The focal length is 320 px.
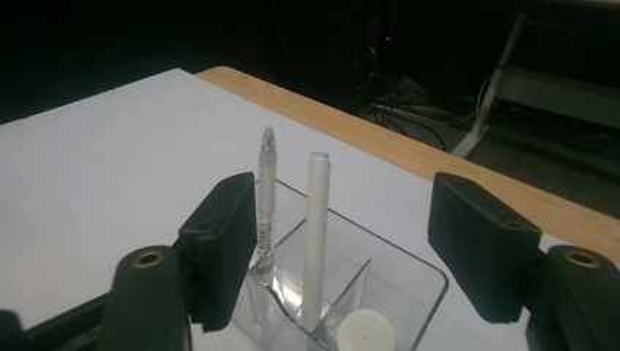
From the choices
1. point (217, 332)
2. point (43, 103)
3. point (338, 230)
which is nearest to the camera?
point (338, 230)

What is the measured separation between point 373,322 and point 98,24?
1.13m

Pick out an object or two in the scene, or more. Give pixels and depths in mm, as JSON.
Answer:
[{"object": "thinner pen", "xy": [266, 192], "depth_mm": 202}]

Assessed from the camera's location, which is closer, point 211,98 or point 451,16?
point 211,98

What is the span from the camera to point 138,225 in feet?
1.01

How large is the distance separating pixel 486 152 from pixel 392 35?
0.89 m

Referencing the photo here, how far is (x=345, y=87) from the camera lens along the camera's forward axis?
166.7 cm

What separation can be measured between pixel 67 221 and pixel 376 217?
1.008ft

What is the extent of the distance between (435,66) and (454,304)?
1.75 meters

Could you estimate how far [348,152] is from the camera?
16.12 inches

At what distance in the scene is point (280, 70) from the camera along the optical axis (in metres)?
1.59

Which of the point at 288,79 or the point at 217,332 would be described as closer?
the point at 217,332

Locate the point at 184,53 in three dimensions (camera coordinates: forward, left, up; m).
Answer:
(1.173, 0.465, 0.453)

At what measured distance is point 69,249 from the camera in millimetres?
286

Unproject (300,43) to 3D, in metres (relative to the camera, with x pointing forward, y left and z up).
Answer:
(1.574, 0.049, 0.657)

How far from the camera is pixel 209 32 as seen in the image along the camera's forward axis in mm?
1226

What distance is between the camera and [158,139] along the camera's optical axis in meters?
0.42

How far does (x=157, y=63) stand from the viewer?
1.10 m
